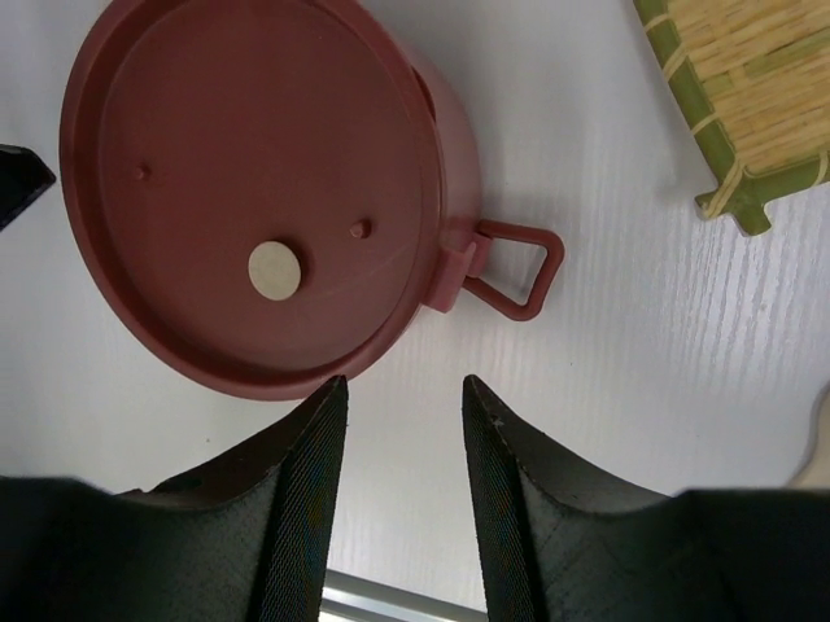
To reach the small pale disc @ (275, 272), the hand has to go left.
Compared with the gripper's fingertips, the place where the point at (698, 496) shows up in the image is lower.
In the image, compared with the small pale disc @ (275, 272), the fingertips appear lower.
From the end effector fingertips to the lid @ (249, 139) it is 9.7 centimeters.
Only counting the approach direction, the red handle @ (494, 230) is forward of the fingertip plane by 8.1 centimeters.
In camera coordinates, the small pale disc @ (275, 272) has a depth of 17.8 centimeters.
